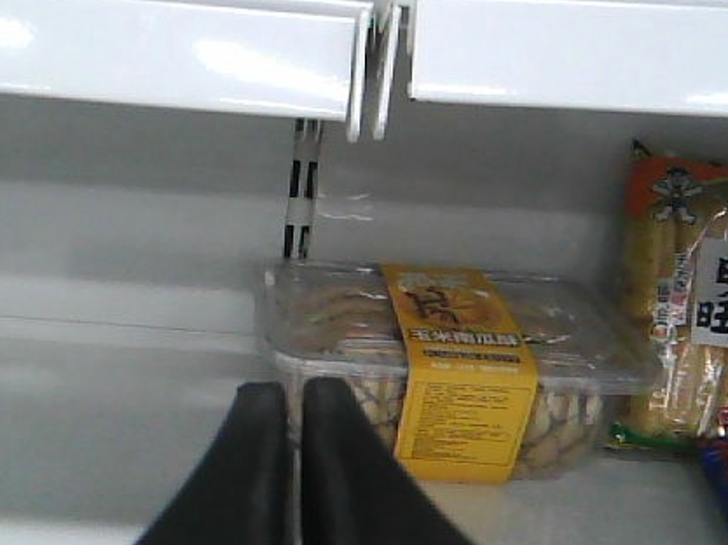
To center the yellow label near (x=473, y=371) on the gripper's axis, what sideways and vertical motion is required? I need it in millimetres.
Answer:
right by 108mm and down by 177mm
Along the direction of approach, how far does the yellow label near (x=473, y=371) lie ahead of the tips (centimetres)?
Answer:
32.2cm
